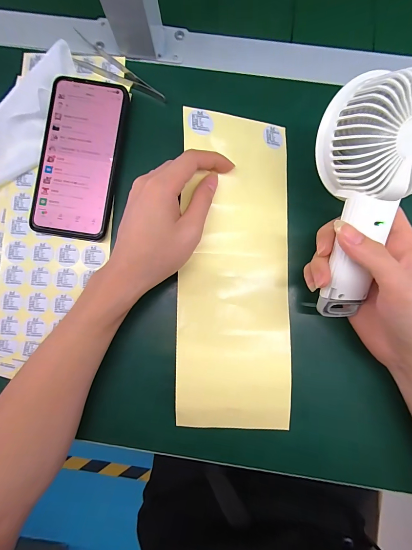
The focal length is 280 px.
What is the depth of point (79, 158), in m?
0.28
